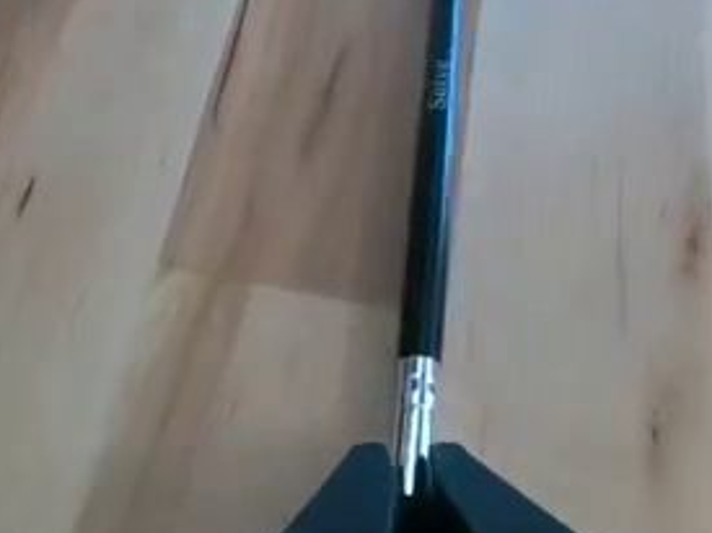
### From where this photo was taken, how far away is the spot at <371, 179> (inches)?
Roughly 6 in

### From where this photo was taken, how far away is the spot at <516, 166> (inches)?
Roughly 6 in

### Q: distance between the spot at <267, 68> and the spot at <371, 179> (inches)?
Roughly 1 in

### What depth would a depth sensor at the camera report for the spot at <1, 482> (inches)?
Roughly 4 in

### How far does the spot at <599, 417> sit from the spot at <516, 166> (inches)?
Roughly 2 in

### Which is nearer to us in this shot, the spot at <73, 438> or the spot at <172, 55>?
The spot at <73, 438>

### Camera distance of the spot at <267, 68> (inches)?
Roughly 6 in

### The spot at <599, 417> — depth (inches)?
Roughly 5 in

